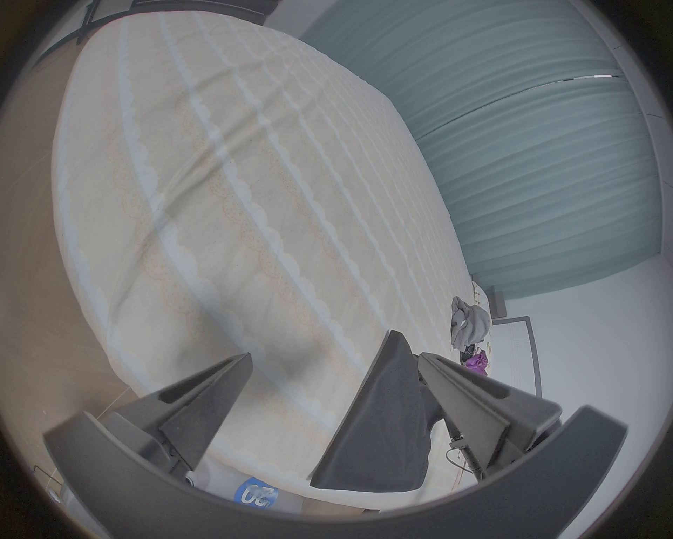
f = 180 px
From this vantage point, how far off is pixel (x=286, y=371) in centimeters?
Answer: approx. 14 cm
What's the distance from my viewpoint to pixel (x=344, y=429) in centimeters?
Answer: approx. 16 cm
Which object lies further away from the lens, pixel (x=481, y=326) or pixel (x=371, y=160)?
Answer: pixel (x=481, y=326)
